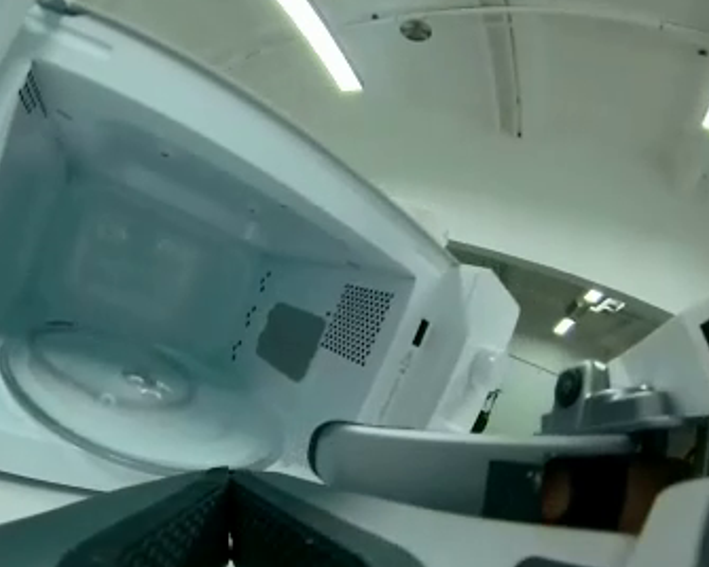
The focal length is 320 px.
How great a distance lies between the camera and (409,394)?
0.276 metres

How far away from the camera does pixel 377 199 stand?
0.217m

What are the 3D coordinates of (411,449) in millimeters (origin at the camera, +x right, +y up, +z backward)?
(20, -50, -96)

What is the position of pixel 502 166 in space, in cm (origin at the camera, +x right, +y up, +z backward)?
(138.5, 104.9, -296.9)

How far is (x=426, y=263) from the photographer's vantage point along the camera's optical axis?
0.865 ft

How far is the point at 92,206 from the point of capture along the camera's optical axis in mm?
280

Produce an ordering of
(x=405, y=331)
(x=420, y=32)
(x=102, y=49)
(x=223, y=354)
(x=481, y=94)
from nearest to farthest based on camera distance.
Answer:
(x=102, y=49) → (x=405, y=331) → (x=223, y=354) → (x=420, y=32) → (x=481, y=94)

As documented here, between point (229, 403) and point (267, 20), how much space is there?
3610 mm

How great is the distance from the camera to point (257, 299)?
1.342ft

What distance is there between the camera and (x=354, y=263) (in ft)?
0.955

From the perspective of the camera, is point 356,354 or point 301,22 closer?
point 356,354

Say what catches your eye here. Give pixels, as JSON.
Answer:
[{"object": "glass plate", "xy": [104, 396]}]

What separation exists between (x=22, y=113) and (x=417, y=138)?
3553 millimetres

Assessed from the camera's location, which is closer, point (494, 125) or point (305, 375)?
point (305, 375)

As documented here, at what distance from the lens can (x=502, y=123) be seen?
2.991m

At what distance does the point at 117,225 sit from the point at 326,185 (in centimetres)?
28.3

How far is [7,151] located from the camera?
95 mm

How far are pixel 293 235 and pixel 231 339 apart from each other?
0.185 meters
